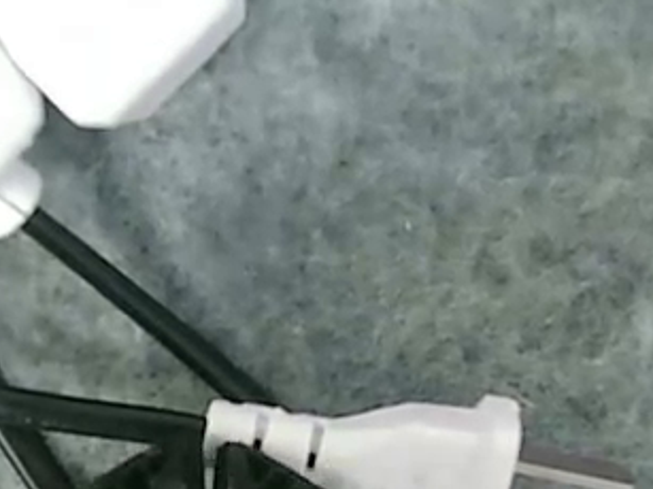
**Question:** Which is nearer in depth, pixel (115, 113) or pixel (230, 290)? Reply in plain English.
**Answer:** I'd say pixel (115, 113).

**Question:** Depth estimate for pixel (392, 115), please. Report lengths in centimeters. Reply in plain English.
**Answer:** 12.5 cm from the camera.

**Question:** I'd like the distance from the camera to pixel (398, 45). Report lengths in centimeters. Reply in plain English.
**Answer:** 12.3 cm, roughly.

**Question:** Say the depth of pixel (537, 462). Report lengths in centimeters. Reply in plain English.
**Answer:** Pixel (537, 462) sits about 13.3 cm away.

**Question:** How long would a straight line from pixel (537, 462) to pixel (592, 198) be (centimeters)? Reply in plain English.
**Answer:** About 3.7 cm.

**Question:** Tell me the distance between pixel (230, 290) and pixel (392, 115). Report lengths in centimeters. Reply in plain English.
**Answer:** It comes to 3.1 cm.

**Question:** Judging from the image, how far is pixel (398, 45) from pixel (115, 113) (centimeters)? Reply in plain English.
**Answer:** ~4.1 cm

**Question:** Give me the range from the camera to pixel (592, 198). Report lengths in centimeters. Reply in plain English.
**Answer:** Pixel (592, 198) sits about 12.9 cm away.

